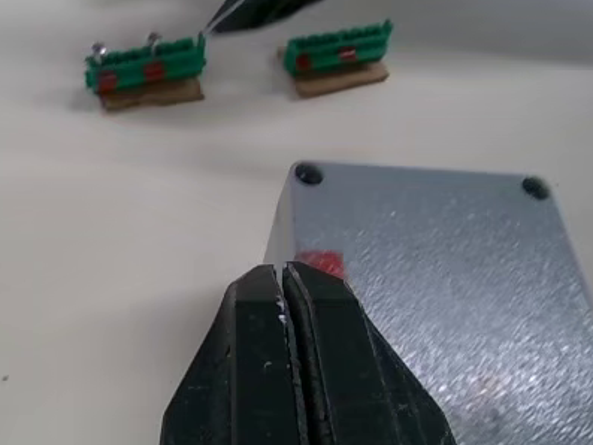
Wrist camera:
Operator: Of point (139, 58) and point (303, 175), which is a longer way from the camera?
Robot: point (139, 58)
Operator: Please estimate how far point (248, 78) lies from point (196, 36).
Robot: 1.1 inches
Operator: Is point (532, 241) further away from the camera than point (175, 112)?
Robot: no
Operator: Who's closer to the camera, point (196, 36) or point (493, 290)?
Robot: point (493, 290)
